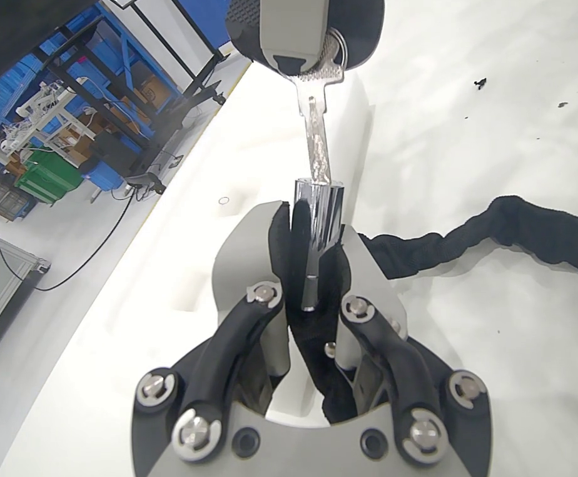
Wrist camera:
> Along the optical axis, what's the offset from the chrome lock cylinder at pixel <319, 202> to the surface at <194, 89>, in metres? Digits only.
2.94
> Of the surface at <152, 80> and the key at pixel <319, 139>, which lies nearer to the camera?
key at pixel <319, 139>
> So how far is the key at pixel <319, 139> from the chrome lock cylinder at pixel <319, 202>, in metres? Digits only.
0.02
